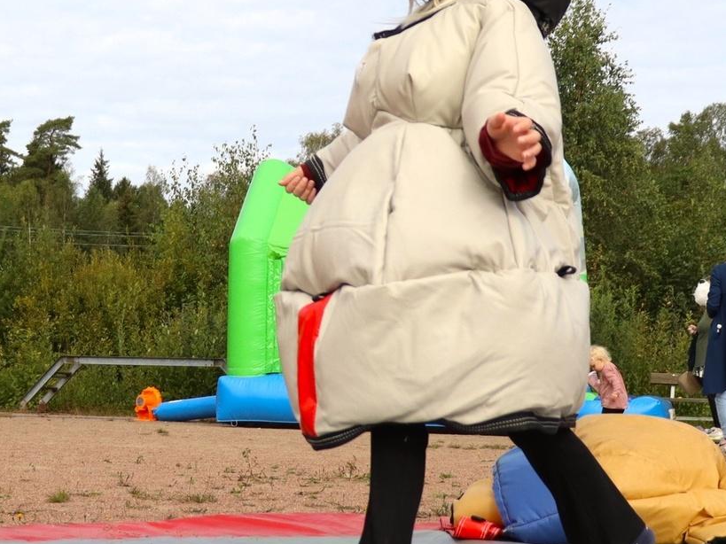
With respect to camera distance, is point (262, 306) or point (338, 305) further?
point (262, 306)

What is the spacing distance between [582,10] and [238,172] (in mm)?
6463

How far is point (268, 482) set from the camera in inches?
274

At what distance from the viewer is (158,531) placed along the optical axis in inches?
157

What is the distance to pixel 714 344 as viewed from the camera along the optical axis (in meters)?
10.5

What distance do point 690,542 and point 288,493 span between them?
2.91m

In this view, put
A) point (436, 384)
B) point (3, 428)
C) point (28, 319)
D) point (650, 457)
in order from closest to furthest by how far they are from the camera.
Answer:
1. point (436, 384)
2. point (650, 457)
3. point (3, 428)
4. point (28, 319)

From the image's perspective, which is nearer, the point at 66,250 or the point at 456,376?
the point at 456,376

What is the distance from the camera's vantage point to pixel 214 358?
15.6m

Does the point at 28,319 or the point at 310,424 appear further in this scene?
the point at 28,319

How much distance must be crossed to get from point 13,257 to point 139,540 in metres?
16.2

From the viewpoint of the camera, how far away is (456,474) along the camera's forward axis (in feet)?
25.6

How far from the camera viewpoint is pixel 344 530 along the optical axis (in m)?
4.18

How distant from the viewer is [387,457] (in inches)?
104

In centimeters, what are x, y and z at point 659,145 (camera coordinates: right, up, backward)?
(921, 396, -4789)

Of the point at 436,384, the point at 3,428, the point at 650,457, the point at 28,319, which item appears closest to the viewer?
the point at 436,384

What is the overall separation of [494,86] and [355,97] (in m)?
0.40

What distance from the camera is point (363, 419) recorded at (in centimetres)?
257

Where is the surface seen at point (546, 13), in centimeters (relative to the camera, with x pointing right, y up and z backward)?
(35, 50, -290)

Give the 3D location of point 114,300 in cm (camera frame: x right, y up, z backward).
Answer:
(-311, -36, -1847)

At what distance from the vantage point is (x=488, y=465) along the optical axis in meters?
8.43

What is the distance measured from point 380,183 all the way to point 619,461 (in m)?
1.52

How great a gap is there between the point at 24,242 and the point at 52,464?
12.1 meters
